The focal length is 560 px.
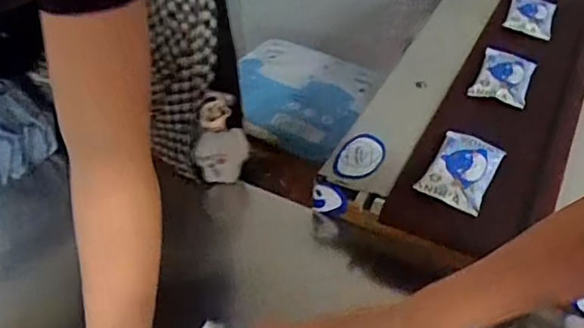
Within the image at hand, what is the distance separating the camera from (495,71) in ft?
3.136

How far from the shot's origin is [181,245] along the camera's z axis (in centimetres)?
110.9

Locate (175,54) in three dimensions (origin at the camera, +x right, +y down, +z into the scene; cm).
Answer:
(-16.4, -15.4, 78.2)

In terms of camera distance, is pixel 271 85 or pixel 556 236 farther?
pixel 271 85

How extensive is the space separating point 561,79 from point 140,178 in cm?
77.3

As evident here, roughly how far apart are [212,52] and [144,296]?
40.2cm

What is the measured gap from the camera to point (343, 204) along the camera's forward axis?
81.8 cm

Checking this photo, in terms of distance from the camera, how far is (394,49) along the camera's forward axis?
159.8cm

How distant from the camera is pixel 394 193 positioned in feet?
2.438

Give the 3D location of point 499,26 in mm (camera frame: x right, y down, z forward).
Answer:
(408, -271, 1097)

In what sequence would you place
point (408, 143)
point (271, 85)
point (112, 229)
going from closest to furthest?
point (112, 229) < point (408, 143) < point (271, 85)

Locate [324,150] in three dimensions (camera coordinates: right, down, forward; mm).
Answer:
(73, -29, 1243)

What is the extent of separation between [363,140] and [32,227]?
1.940 feet

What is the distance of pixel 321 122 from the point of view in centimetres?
127.2

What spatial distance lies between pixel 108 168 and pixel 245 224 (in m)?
0.502

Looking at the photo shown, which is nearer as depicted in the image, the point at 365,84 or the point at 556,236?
the point at 556,236

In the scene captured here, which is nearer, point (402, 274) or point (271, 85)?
point (402, 274)

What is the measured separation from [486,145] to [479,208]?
0.402ft

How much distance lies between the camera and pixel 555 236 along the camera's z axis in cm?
39.9

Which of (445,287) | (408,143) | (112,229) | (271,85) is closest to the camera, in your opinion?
(445,287)

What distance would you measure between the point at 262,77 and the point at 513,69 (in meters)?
0.631

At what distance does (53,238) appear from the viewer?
1.016 m

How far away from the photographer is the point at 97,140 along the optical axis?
1.578ft
